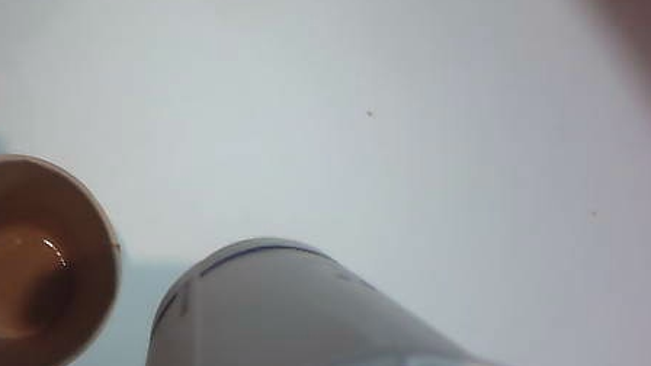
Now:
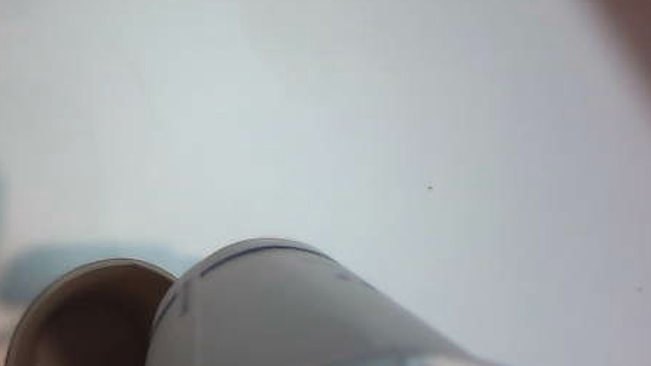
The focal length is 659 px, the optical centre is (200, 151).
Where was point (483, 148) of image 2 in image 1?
[420, 70]
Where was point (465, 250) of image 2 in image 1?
[403, 171]
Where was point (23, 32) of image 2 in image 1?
out of view
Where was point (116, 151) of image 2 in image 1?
[36, 78]
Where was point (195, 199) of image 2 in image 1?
[119, 125]
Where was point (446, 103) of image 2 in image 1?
[382, 27]
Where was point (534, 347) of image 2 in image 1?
[476, 266]
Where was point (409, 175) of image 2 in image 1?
[343, 97]
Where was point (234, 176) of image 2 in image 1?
[160, 101]
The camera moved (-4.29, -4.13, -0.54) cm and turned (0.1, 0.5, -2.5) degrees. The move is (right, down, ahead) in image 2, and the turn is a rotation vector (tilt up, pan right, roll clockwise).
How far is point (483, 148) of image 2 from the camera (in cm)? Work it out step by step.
Match in image 1: (420, 70)
Lens distortion: small
Without the rotation = (420, 70) rotated by (-0.1, -0.5, 2.5) degrees = (417, 81)
Parallax in y = 81 - 148 = -67 px
Pixels from centre = 81 - 151 = -70 px
Depth = (focal length * move down - pixels from centre * move ahead) / parallax = (659 * (-4.13) - (-70) * (-0.54)) / (-67) = (-2721.67 - 37.8) / (-67) = -2759.47 / (-67) = 41.2 cm
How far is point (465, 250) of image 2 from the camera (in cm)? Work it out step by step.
Match in image 1: (403, 171)
Lens distortion: small
Without the rotation = (403, 171) rotated by (-0.1, -0.5, 2.5) degrees = (396, 181)
Parallax in x = 396 - 465 = -69 px
Pixels from centre = 396 - 200 = 196 px
Depth = (focal length * move right - pixels from centre * move ahead) / parallax = (659 * (-4.29) - 196 * (-0.54)) / (-69) = (-2827.11 - (-105.84)) / (-69) = -2721.27 / (-69) = 39.4 cm
